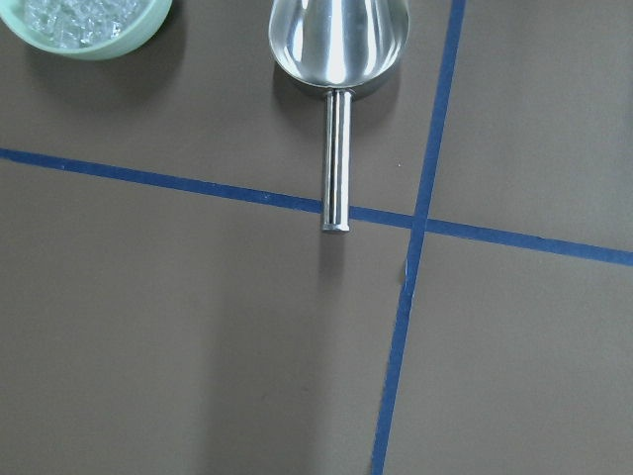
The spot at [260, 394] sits 350 mm from the camera.
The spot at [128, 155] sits 365 mm from the camera.
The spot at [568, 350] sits 330 mm from the camera.
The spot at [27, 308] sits 370 mm from the camera.
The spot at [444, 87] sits 343 mm from the camera.
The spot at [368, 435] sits 341 mm from the camera.
